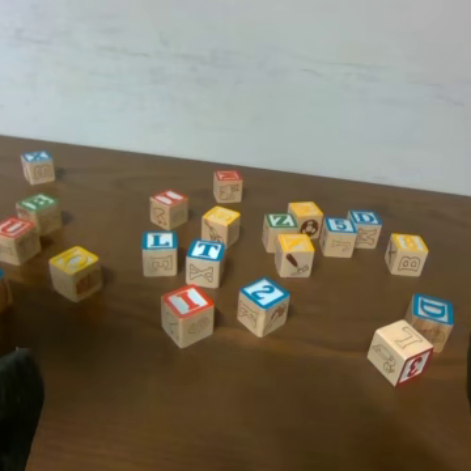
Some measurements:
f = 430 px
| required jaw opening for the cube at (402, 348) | 44 mm |
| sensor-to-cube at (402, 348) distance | 298 mm |
